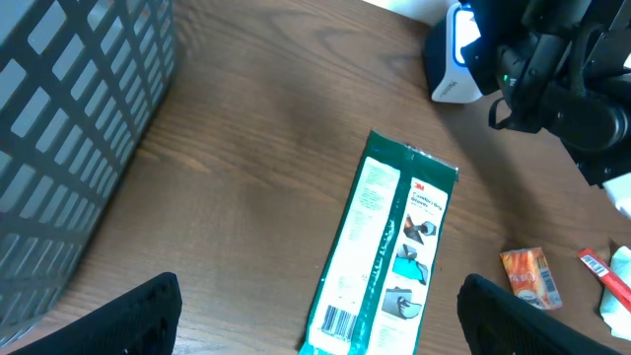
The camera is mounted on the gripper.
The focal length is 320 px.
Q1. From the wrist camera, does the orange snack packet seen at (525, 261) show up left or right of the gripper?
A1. right

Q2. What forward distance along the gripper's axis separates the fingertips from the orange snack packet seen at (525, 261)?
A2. 25.5 cm

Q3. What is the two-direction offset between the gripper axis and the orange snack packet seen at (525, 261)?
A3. 27.1 cm right; 20.9 cm down

